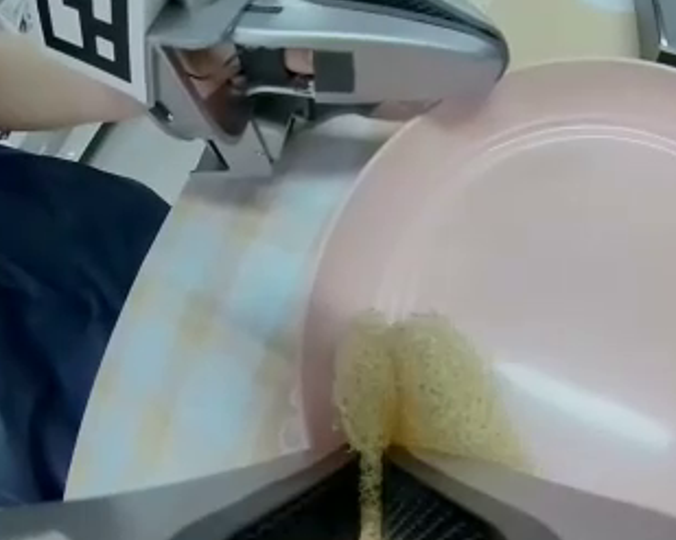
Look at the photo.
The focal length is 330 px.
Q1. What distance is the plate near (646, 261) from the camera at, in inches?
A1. roughly 4.2 in

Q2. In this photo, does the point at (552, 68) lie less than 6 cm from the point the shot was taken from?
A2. no

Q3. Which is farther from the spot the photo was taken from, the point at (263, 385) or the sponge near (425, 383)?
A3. the point at (263, 385)

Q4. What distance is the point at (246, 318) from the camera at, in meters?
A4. roughly 0.184 m

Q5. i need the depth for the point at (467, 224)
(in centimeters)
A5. roughly 14.5 cm

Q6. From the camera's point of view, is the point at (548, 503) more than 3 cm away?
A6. yes

